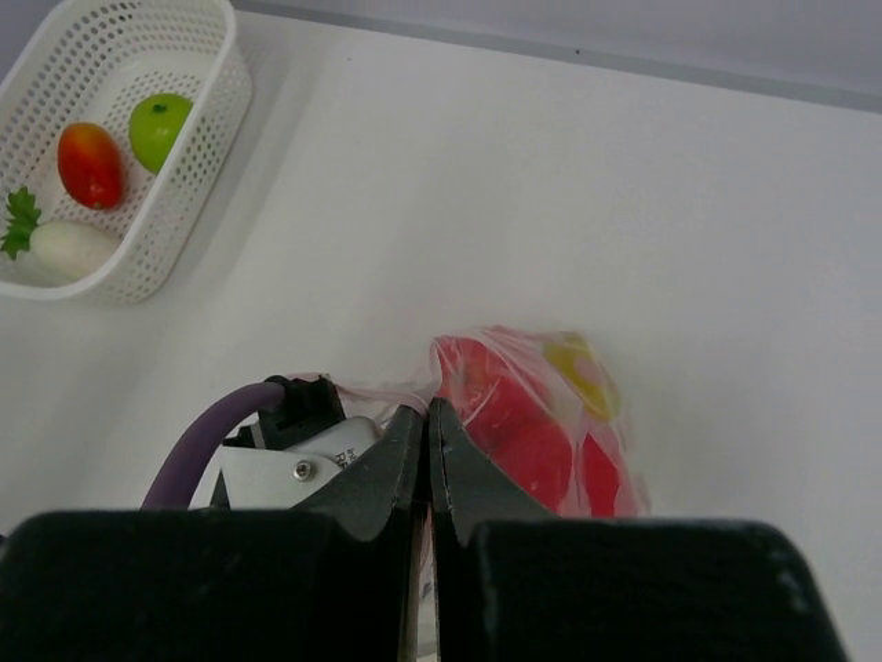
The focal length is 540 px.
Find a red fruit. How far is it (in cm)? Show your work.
Position in the image: (90, 162)
Opposite edges: (90, 123), (90, 207)
Apparent size = 207 - 123 = 84 px
True size ≈ 8.9 cm
Depth = focal length × true size / apparent size = 540 × 8.9 / 84 = 57.2 cm
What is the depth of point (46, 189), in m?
0.595
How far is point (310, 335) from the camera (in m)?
0.494
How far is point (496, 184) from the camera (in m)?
0.512
